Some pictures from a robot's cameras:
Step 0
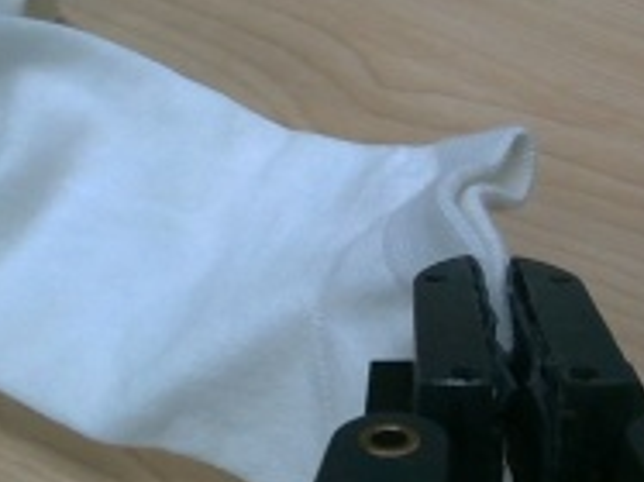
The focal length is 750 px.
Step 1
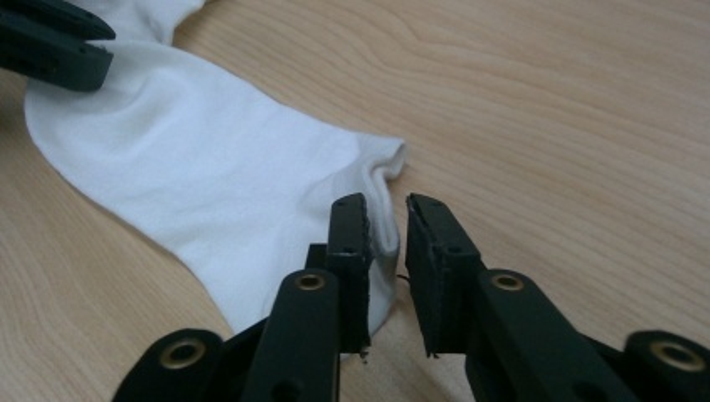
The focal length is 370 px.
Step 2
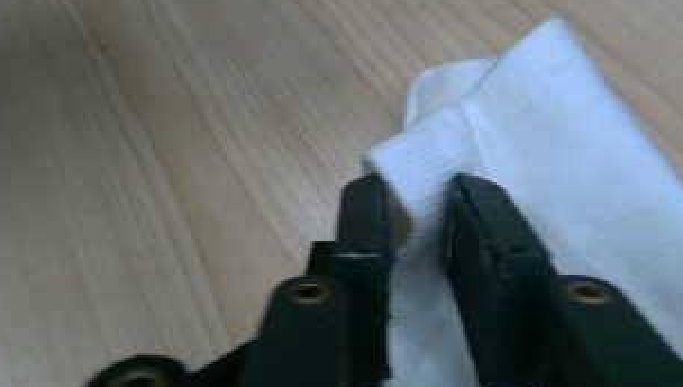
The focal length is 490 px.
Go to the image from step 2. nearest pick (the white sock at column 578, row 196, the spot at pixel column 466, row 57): the white sock at column 578, row 196
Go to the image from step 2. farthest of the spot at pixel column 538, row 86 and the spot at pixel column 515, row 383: the spot at pixel column 538, row 86
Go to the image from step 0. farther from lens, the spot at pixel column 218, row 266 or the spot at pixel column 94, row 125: the spot at pixel column 94, row 125
